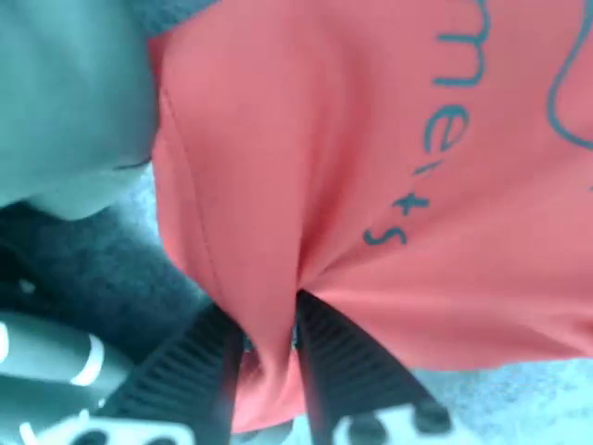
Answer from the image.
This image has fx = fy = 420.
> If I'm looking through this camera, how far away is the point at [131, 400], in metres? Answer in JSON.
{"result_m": 0.079}
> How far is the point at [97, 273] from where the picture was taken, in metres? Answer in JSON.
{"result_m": 0.137}
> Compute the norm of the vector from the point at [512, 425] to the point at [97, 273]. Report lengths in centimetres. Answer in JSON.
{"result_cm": 21.1}
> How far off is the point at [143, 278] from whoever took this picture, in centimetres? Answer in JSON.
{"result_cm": 13.8}
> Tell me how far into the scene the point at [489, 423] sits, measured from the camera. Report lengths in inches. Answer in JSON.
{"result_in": 8.3}
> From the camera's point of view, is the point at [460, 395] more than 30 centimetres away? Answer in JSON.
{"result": false}
